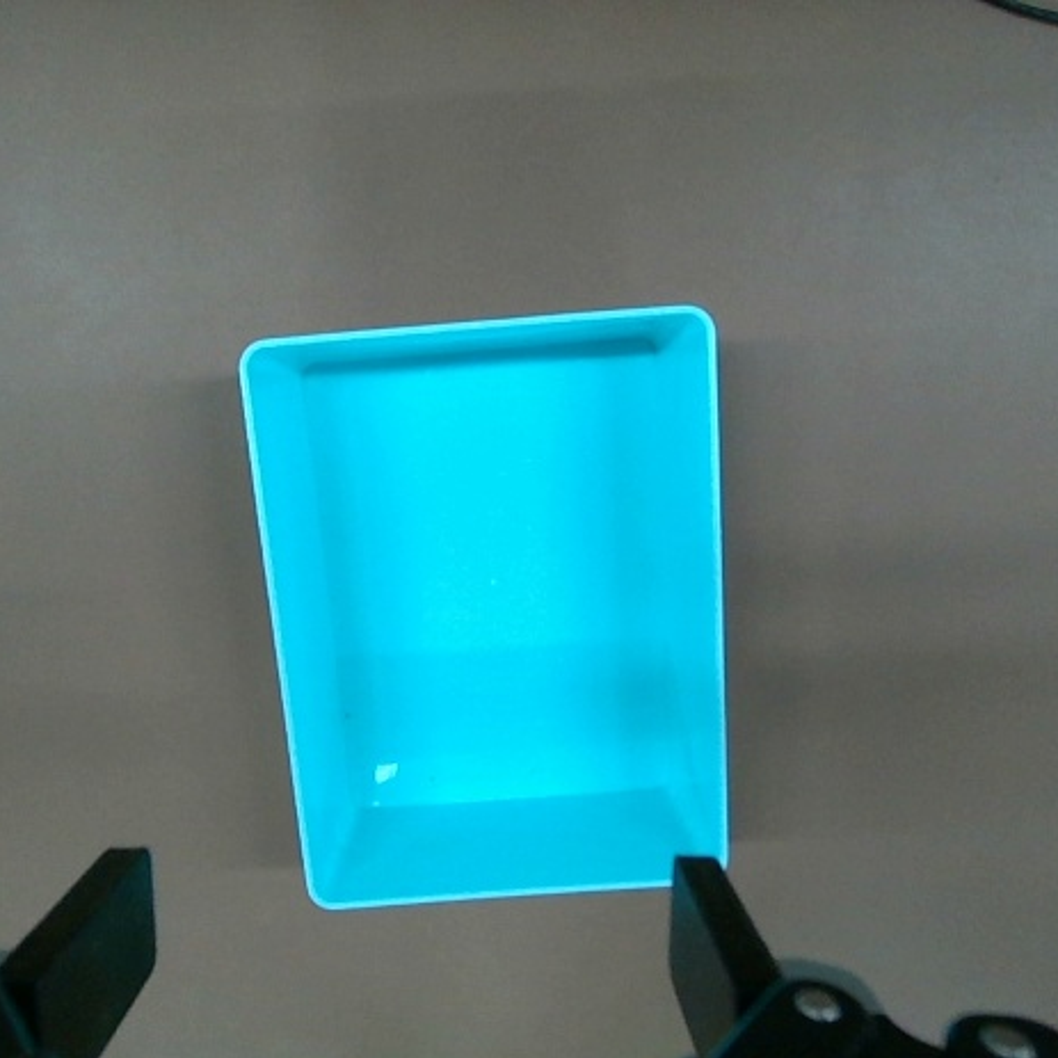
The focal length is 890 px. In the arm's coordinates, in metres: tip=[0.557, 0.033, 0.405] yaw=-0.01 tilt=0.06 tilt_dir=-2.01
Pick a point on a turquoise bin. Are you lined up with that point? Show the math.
Turquoise bin: at (490, 501)
Where the gripper would land: (470, 539)
Error right in the picture: about 0.013 m
Error up in the picture: about 0.024 m
Picture right, in the arm's axes = (cos(yaw), sin(yaw)) = (cos(-0.01), sin(-0.01)) = (1.000, -0.010)
Picture up, in the arm's axes = (-sin(yaw), cos(yaw)) = (0.010, 1.000)
Move = error right * picture right + error up * picture up = 0.013 * (1.000, -0.010) + 0.024 * (0.010, 1.000) = (0.013, 0.024) m
Goal = tip + move = (0.557, 0.033) + (0.013, 0.024) = (0.570, 0.057) m
Length of the move = sqrt(0.013^2 + 0.024^2) = 0.027 m
Lined up (within 0.02 m)? 0.027 >= 0.02, so no
